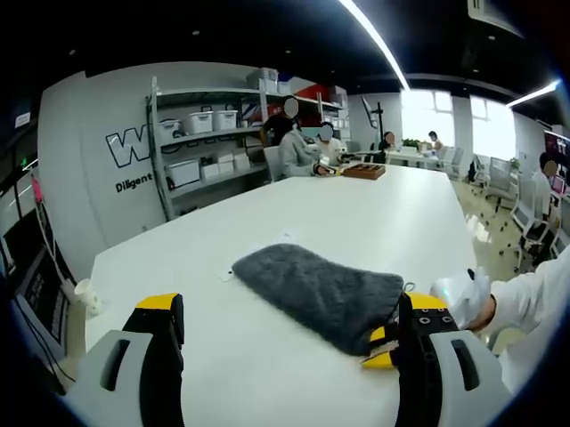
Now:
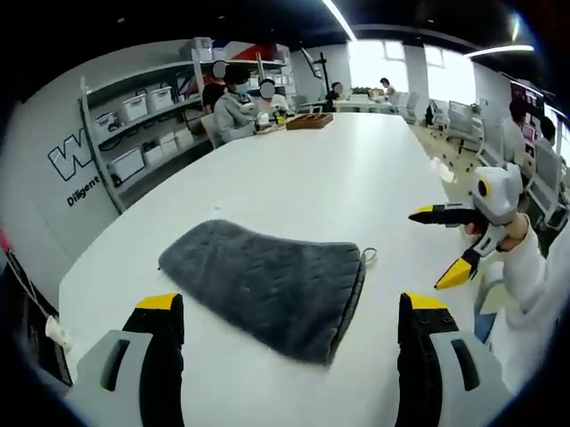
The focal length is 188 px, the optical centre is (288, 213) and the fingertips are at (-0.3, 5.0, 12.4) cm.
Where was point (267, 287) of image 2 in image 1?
[335, 299]
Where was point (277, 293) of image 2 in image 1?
[342, 303]
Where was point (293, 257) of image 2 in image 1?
[355, 280]
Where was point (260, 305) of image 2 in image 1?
[330, 311]
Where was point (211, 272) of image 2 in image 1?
[289, 283]
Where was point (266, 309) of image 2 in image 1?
[334, 313]
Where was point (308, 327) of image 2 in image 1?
[360, 330]
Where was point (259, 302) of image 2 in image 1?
[329, 308]
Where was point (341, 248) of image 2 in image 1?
[391, 278]
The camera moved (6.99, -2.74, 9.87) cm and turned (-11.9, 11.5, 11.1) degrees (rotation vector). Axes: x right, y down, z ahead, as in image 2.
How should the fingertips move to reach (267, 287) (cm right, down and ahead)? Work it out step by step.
Match in image 1: (335, 299)
Lens distortion: too large to triangulate
Depth by eye ≈ 23.9 cm
Right of the camera ≈ -2.8 cm
Down from the camera ≈ 10.0 cm
From the fingertips = (right, down, depth) − fingertips = (-2.8, 10.0, 23.9) − (-0.3, 5.0, 12.4) = (-2.5, 5.0, 11.5) cm
Between the fingers? no
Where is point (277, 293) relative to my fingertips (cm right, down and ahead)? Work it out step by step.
Match in image 1: (342, 303)
Lens distortion: too large to triangulate
Depth by eye ≈ 22.9 cm
Right of the camera ≈ -1.4 cm
Down from the camera ≈ 10.4 cm
From the fingertips = (right, down, depth) − fingertips = (-1.4, 10.4, 22.9) − (-0.3, 5.0, 12.4) = (-1.1, 5.4, 10.5) cm
Between the fingers? no
